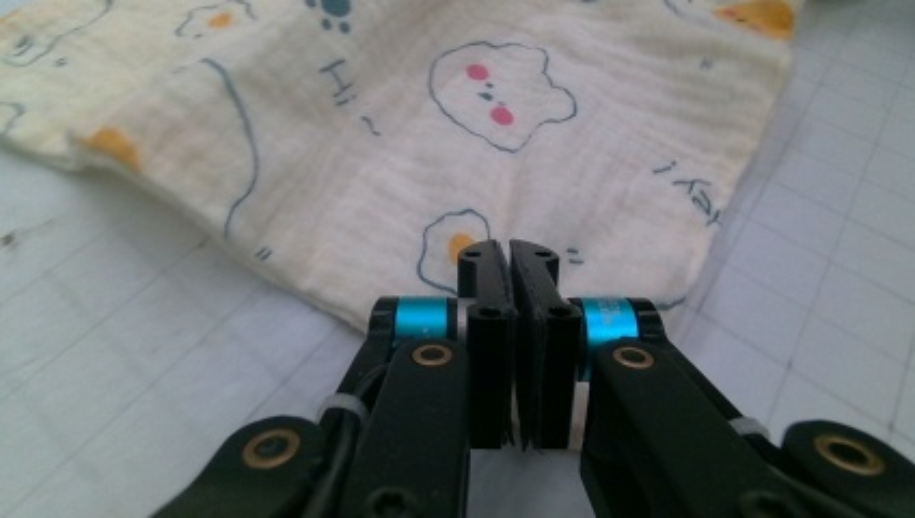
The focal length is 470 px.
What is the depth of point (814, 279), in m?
0.13
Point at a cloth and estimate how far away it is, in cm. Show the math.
Location: (378, 141)
Edges: (57, 165), (745, 165)
Apparent size = 745 − 57 = 688 px
Physical size ≈ 21.8 cm
Depth = focal length × physical size ÷ apparent size = 470 × 21.8 ÷ 688 = 14.9 cm
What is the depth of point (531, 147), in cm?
15.0
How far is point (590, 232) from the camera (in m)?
0.12
